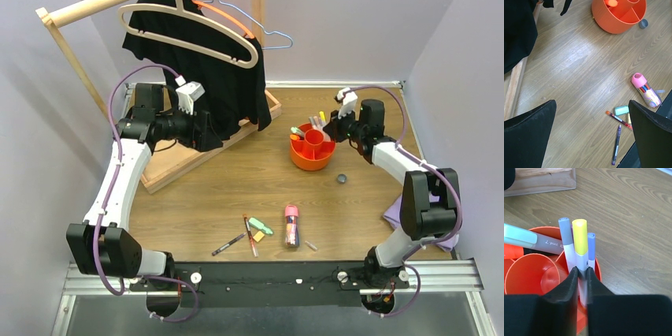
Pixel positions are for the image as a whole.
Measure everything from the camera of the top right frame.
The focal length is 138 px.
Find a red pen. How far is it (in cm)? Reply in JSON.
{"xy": [617, 119], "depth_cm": 42.7}
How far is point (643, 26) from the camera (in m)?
0.500
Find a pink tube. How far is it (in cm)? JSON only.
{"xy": [645, 91], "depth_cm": 44.8}
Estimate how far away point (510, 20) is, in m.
0.210
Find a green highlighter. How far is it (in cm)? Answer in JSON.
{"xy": [621, 110], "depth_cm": 42.9}
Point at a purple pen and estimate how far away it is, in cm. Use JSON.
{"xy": [616, 144], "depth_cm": 41.8}
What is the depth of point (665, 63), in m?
0.549
